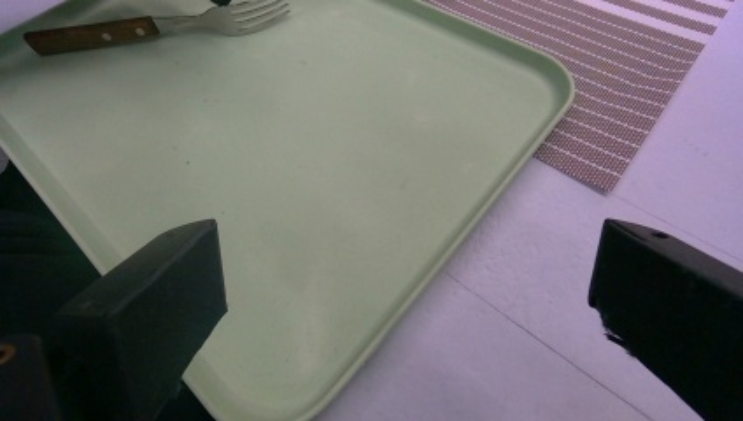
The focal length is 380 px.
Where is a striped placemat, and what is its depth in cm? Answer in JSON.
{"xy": [628, 42], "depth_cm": 26.0}
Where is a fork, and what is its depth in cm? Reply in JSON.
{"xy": [244, 18], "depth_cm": 30.2}
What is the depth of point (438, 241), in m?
0.19
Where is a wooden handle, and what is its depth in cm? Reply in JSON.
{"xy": [86, 37], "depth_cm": 29.4}
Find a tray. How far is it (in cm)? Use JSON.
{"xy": [339, 130], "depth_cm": 23.7}
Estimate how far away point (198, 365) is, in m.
0.17
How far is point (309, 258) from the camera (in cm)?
19.5
